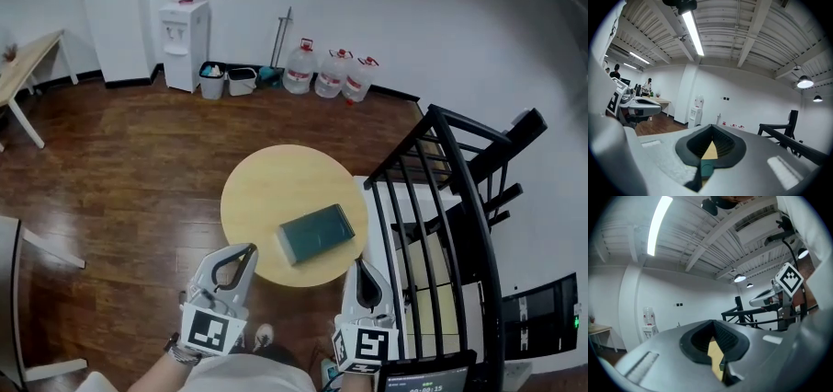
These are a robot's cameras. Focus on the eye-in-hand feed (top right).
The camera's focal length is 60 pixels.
Prompt: In this picture, how far from the camera is the surface at (x=739, y=126) in metres? Reply in plain English.
Response: The surface at (x=739, y=126) sits 1.74 meters from the camera.

Prompt: In this picture, how far from the camera is the surface at (x=761, y=126) in metres? Reply in plain English.
Response: The surface at (x=761, y=126) sits 0.65 meters from the camera.

Prompt: In this picture, how far from the camera is the surface at (x=698, y=74) in metres? Reply in plain English.
Response: The surface at (x=698, y=74) sits 2.09 meters from the camera.

Prompt: In this picture, how far from the camera is the surface at (x=678, y=51) in metres? Reply in plain English.
Response: The surface at (x=678, y=51) sits 1.83 meters from the camera.

Prompt: In this picture, how far from the camera is the surface at (x=689, y=107) in metres? Reply in plain English.
Response: The surface at (x=689, y=107) sits 2.01 meters from the camera.

Prompt: In this picture, how far from the camera is the surface at (x=748, y=48) in metres? Reply in plain English.
Response: The surface at (x=748, y=48) sits 1.02 meters from the camera.

Prompt: Using depth, how far is the surface at (x=689, y=107) from the surface at (x=678, y=51) in metres? Reply in plain English.
Response: The surface at (x=678, y=51) lies at a distance from the surface at (x=689, y=107) of about 2.35 meters.

Prompt: Along the viewing direction, how far away is the surface at (x=686, y=102) in metres? Reply in plain English.
Response: From where the picture was taken, the surface at (x=686, y=102) is about 1.89 meters away.

